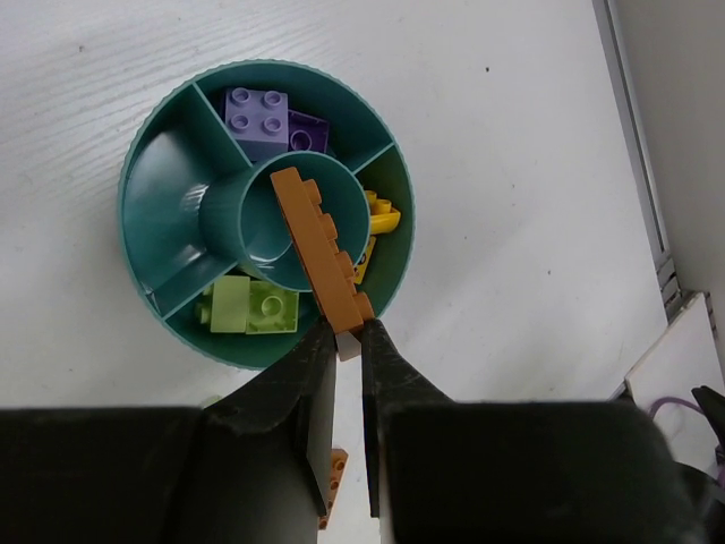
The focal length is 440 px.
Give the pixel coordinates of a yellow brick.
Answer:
[383, 215]

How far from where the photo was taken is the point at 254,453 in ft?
0.153

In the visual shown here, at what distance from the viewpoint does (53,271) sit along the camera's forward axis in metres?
0.246

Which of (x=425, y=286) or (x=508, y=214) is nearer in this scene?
(x=425, y=286)

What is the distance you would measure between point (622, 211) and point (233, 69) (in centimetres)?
47.1

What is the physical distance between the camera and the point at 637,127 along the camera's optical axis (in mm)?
512

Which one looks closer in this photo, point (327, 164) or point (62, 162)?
point (327, 164)

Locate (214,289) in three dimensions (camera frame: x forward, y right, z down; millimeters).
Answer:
(234, -80, 6)

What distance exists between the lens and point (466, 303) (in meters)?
0.405

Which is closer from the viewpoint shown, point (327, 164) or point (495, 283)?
point (327, 164)

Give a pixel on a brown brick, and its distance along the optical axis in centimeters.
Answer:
(324,245), 14.2 centimeters

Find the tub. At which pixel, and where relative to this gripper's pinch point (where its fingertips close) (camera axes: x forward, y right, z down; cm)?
(152, 245), offset (9.8, -11.4, -3.5)

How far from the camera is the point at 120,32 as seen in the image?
24.6cm

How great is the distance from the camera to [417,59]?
345mm

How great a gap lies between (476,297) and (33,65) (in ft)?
1.160

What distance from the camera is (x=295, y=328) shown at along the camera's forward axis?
26.9 cm

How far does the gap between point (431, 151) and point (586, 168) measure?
20.5 centimetres

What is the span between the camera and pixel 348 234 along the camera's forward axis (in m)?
0.218

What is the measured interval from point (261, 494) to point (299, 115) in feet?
0.731

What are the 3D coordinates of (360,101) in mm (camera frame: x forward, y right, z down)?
(223, -3, -89)
